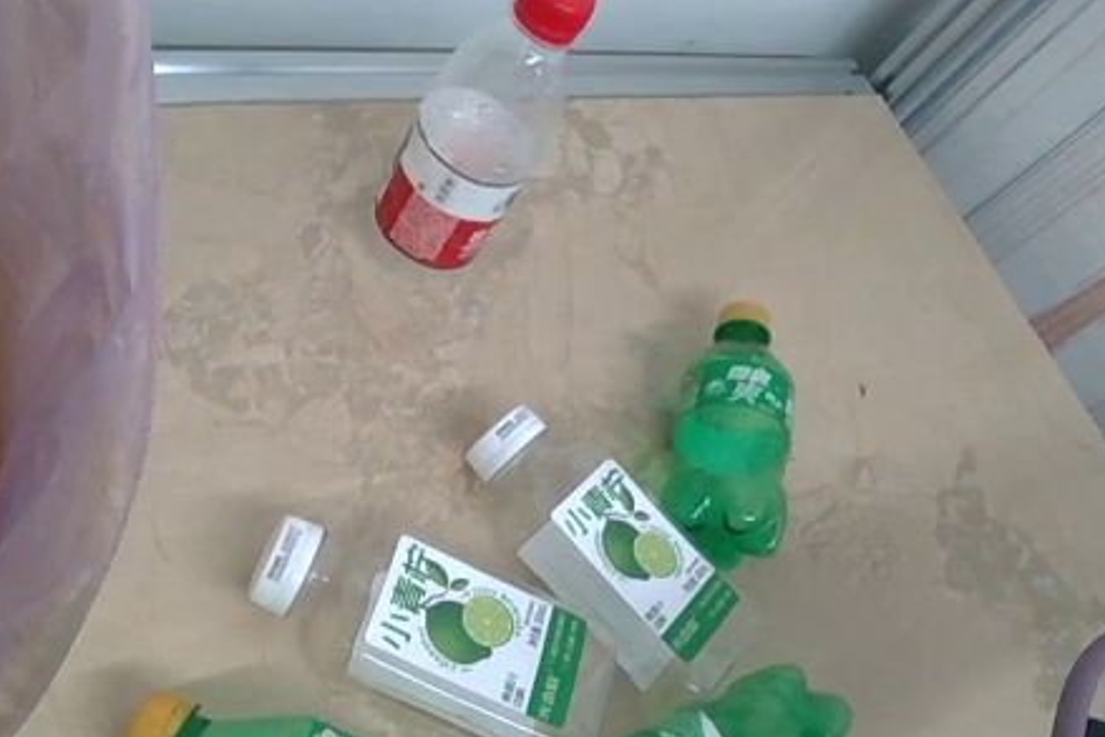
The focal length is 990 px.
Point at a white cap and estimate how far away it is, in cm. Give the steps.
Position in the image: (285, 567)
Opposite edges: (264, 606), (307, 521)
Size in the image = sqrt((307 - 264)^2 + (606 - 521)^2) = 95 px
Physical size: about 3.9 cm
Distance from the camera = focal length * physical size / size in the image = 990 * 3.9 / 95 = 40.6 cm
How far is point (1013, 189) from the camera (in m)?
0.804
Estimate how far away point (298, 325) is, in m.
0.496
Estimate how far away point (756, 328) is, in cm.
55.2
